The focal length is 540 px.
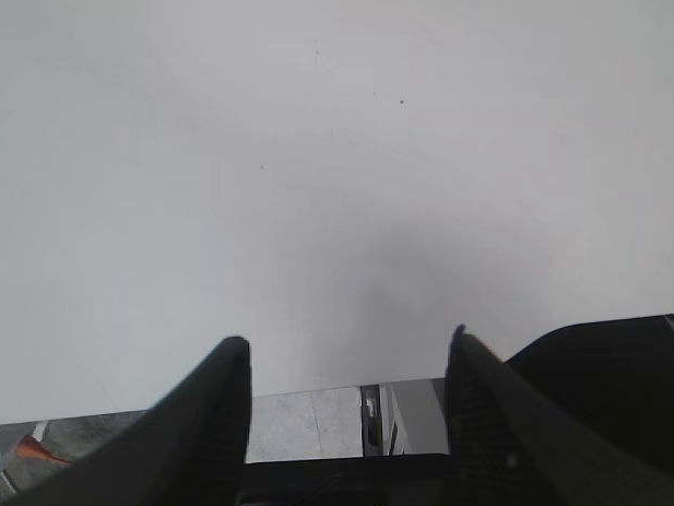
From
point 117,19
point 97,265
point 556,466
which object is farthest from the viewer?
point 97,265

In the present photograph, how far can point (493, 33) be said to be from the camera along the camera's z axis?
0.266 m

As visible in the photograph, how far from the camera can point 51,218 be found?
0.947 ft

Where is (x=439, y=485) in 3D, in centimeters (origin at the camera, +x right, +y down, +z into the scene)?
(5.7, 12.8, 30.5)

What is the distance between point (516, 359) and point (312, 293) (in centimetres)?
12.1

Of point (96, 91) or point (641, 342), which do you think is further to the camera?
point (641, 342)

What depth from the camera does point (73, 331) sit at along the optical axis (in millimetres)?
304

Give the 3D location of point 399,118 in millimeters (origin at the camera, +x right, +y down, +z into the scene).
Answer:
(32, -70, 276)

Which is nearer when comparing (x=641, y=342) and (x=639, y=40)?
(x=639, y=40)

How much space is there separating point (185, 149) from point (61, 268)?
0.095 meters

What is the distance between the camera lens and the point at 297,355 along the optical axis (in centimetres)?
30.7

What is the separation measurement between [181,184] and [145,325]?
0.082 meters

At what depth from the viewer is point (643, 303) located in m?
0.301

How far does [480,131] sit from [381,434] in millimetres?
696

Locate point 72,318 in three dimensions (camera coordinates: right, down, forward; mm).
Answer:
(-146, 36, 302)

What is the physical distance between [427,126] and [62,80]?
18.7cm

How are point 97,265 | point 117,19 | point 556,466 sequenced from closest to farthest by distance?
point 556,466 < point 117,19 < point 97,265

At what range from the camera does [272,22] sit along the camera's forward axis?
265 millimetres

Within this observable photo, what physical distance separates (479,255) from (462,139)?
0.064 m

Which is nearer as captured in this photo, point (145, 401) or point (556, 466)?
point (556, 466)

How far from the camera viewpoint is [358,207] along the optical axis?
0.287 metres

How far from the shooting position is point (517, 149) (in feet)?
0.920

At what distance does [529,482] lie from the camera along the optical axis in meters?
0.076
